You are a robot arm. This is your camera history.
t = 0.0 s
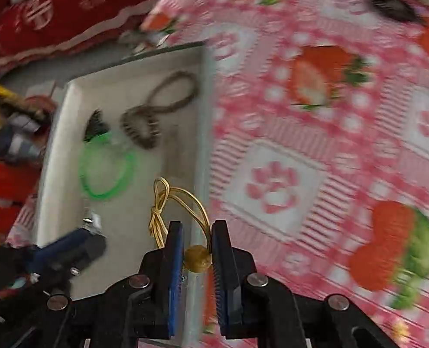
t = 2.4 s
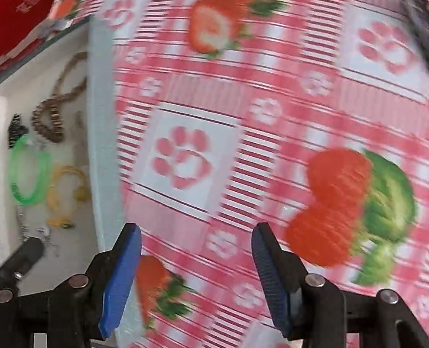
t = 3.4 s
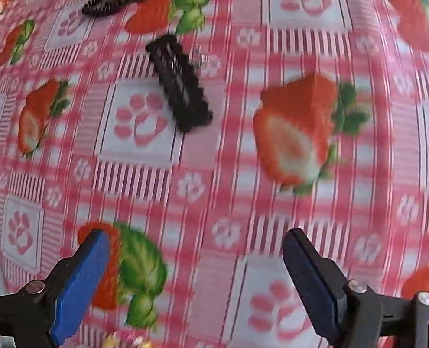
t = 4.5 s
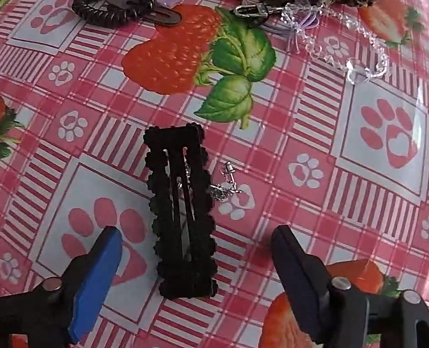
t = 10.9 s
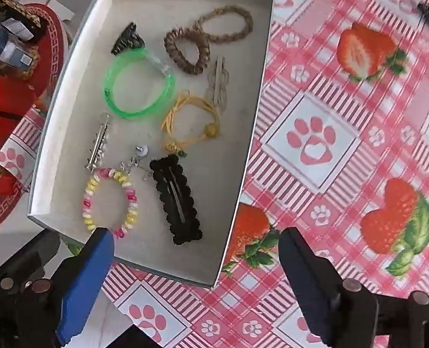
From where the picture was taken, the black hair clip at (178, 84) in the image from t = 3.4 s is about 18.9 cm away.
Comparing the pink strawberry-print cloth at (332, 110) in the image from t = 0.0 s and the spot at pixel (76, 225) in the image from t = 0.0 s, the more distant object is the spot at pixel (76, 225) in the image from t = 0.0 s.
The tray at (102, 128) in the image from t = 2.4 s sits 19.2 cm from the camera.
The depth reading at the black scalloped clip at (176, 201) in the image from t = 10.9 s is 24.0 cm.
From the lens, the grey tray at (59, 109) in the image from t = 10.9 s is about 25.1 cm away.
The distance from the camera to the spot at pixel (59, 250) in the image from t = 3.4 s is 20.2 cm.
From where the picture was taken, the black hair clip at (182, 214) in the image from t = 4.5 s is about 11.8 cm away.
